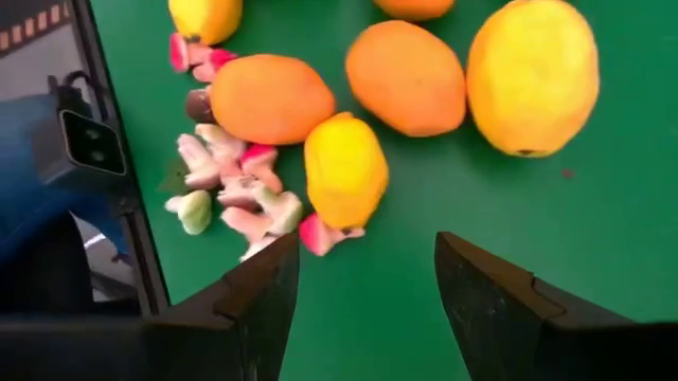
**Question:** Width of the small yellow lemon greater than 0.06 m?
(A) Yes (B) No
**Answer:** B

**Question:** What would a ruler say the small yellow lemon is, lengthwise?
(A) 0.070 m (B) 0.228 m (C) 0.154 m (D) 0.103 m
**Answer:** A

